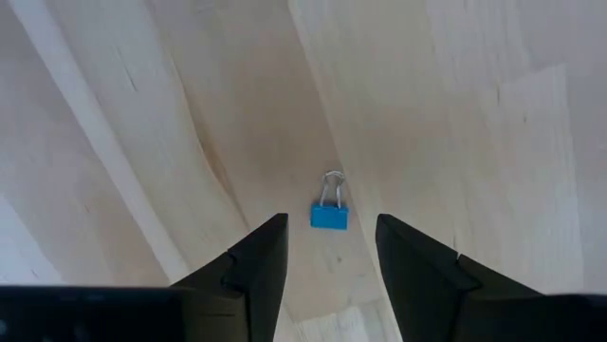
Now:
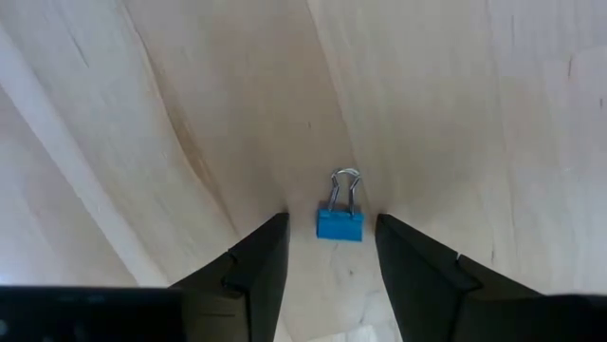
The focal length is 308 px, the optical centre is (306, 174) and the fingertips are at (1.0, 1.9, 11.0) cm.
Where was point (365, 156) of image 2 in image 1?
[348, 160]
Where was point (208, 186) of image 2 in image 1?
[224, 186]
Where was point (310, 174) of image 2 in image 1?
[305, 175]
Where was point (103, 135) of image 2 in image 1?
[147, 147]
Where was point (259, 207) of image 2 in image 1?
[265, 202]
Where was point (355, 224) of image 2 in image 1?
[341, 215]
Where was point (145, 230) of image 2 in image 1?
[174, 225]
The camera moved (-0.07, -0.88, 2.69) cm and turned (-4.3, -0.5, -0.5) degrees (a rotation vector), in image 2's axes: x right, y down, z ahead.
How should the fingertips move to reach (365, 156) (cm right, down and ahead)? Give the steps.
Same point in image 1: (348, 160)
Lens distortion: small
Corrected for the turn = (348, 160) rotated by (4.3, 0.5, 0.5) degrees = (351, 137)
Shift in y = 137 - 156 = -19 px
Pixels from centre = 137 - 174 = -37 px
Depth = (focal length × move down - pixels from centre × move ahead) / shift = (308 × (-0.88) - (-37) × 2.69) / (-19) = (-271.04 - (-99.53)) / (-19) = -171.51 / (-19) = 9.0 cm
Right of the camera = (x - centre x) × depth / focal length = (365 - 306) × 9.0 / 308 = 1.7 cm
Down from the camera = (y - centre y) × depth / focal length = (156 - 174) × 9.0 / 308 = -0.5 cm
Offset = (right, down, depth) - fingertips = (1.7, -0.5, 9.0) - (1.0, 1.9, 11.0) = (0.7, -2.4, -2.0) cm
If I closed now, would that point be between the fingertips? no
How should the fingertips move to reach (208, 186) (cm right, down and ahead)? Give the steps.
Same point in image 1: (224, 186)
Lens distortion: small
Corrected for the turn = (224, 186) rotated by (4.3, 0.5, 0.5) degrees = (227, 162)
Shift in y = 162 - 186 = -24 px
Pixels from centre = 162 - 174 = -12 px
Depth = (focal length × move down - pixels from centre × move ahead) / shift = (308 × (-0.88) - (-12) × 2.69) / (-24) = (-271.04 - (-32.28)) / (-24) = -238.76 / (-24) = 9.9 cm
Right of the camera = (x - centre x) × depth / focal length = (208 - 306) × 9.9 / 308 = -3.2 cm
Down from the camera = (y - centre y) × depth / focal length = (186 - 174) × 9.9 / 308 = 0.4 cm
Offset = (right, down, depth) - fingertips = (-3.2, 0.4, 9.9) - (1.0, 1.9, 11.0) = (-4.2, -1.5, -1.1) cm
If I closed now, would that point be between the fingertips? maybe
